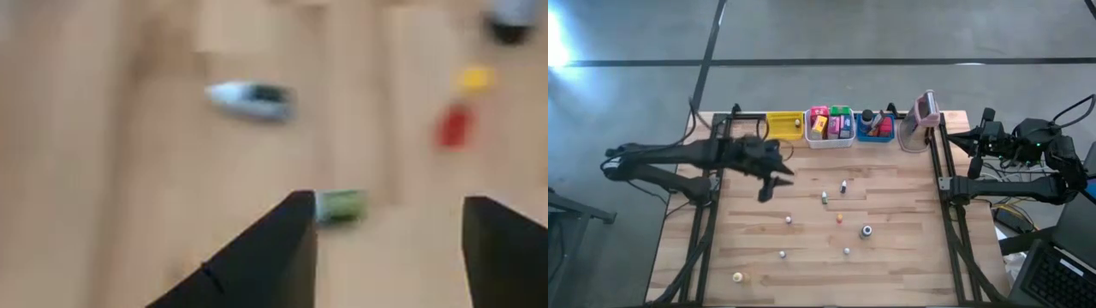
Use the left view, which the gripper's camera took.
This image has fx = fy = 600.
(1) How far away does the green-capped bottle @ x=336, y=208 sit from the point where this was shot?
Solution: Close to 33.5 cm.
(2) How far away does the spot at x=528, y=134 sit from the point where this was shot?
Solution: Close to 37.0 cm.
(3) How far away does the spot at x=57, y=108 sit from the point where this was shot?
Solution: Close to 38.9 cm.
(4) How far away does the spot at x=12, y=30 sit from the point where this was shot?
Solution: Close to 41.9 cm.
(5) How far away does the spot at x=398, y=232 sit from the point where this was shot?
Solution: Close to 34.2 cm.
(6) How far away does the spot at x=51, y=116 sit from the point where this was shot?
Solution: Close to 38.6 cm.
